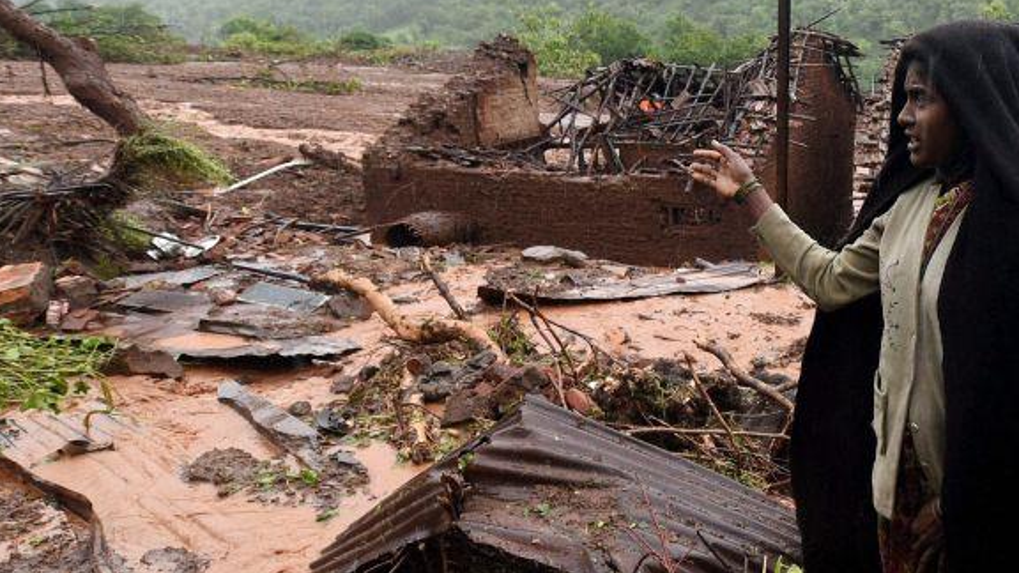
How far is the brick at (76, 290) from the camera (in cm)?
734.4
